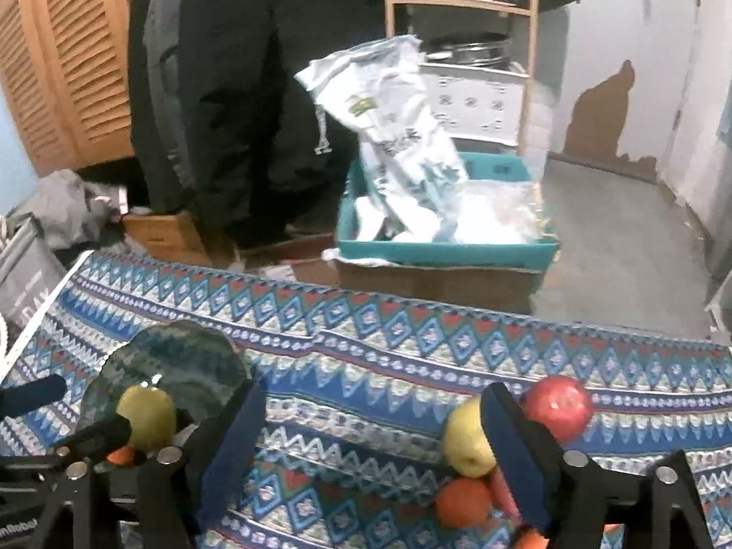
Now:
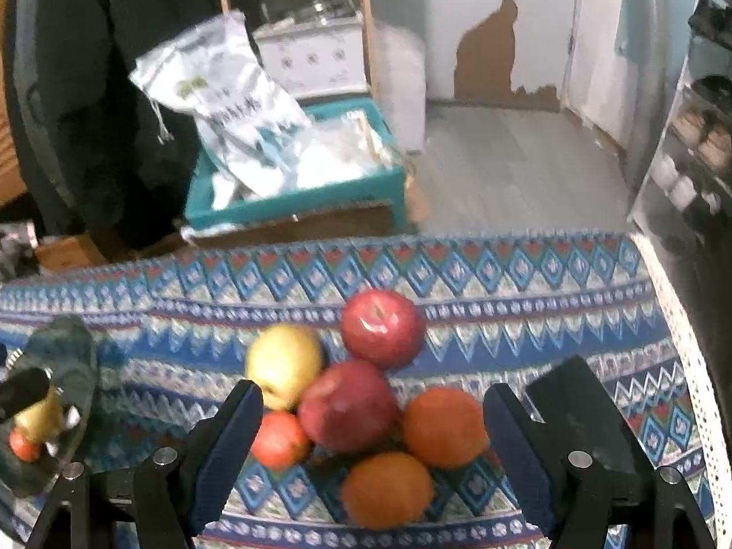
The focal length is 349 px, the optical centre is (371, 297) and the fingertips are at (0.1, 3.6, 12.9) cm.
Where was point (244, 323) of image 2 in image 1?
[424, 381]
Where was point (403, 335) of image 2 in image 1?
[581, 422]
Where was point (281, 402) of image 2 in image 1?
[478, 471]
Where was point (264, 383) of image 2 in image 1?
[469, 453]
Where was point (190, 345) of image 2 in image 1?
[365, 394]
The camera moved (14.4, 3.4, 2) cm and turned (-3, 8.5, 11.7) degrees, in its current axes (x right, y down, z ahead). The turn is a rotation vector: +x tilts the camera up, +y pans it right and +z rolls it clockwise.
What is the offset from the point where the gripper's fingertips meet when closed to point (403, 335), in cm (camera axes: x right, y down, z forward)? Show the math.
Same point in image 1: (581, 422)
Lens distortion: too large to triangulate
Depth by eye ≈ 27.3 cm
Right of the camera = (x − centre x) × depth ÷ focal length = (403 − 371) × 27.3 ÷ 349 = 2.5 cm
Down from the camera = (y − centre y) × depth ÷ focal length = (335 − 297) × 27.3 ÷ 349 = 3.0 cm
From the fingertips = (right, down, depth) − fingertips = (2.5, 3.0, 27.3) − (0.1, 3.6, 12.9) = (2.4, -0.6, 14.4) cm
Would closing now pinch that exact spot? no
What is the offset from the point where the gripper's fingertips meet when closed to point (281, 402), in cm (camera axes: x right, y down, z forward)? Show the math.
Same point in image 1: (478, 471)
Lens distortion: too large to triangulate
Depth by eye ≈ 25.0 cm
Right of the camera ≈ -6.8 cm
Down from the camera ≈ 8.0 cm
From the fingertips = (right, down, depth) − fingertips = (-6.8, 8.0, 25.0) − (0.1, 3.6, 12.9) = (-6.9, 4.4, 12.1) cm
Would closing now pinch that exact spot? no
